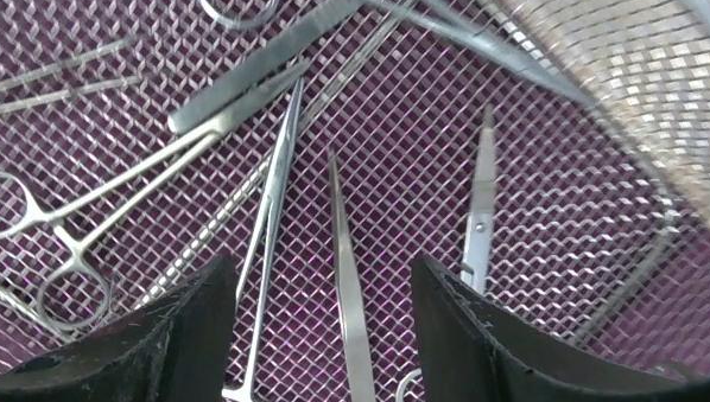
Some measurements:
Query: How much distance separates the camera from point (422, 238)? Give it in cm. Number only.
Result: 21.2
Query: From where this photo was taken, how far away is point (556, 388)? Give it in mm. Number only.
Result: 60
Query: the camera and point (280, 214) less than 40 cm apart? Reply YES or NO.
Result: YES.
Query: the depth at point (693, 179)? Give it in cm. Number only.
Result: 22.1
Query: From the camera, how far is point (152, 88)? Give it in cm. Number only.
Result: 18.7
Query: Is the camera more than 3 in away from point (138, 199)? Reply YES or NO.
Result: YES.
